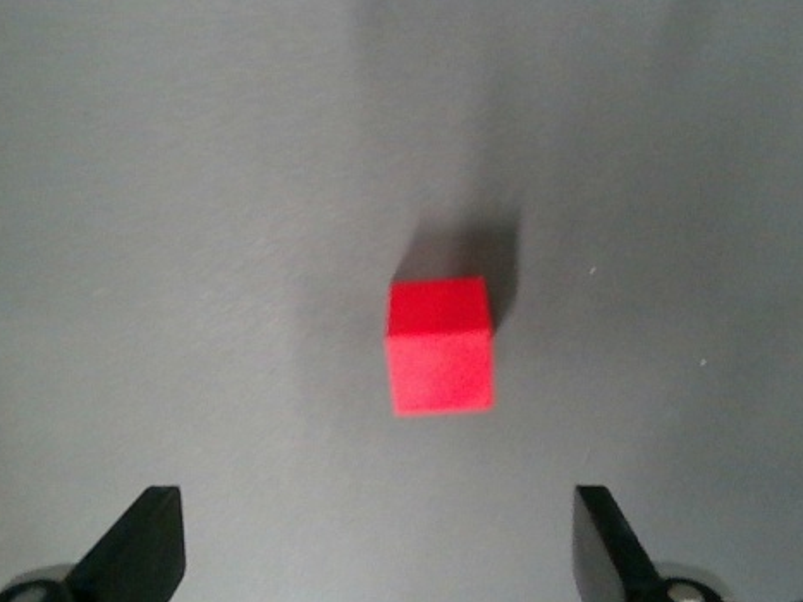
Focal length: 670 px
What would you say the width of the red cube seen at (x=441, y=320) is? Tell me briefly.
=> The red cube seen at (x=441, y=320) is roughly 3.6 centimeters across.
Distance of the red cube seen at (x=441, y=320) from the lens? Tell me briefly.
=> The red cube seen at (x=441, y=320) sits 23.2 centimeters from the camera.
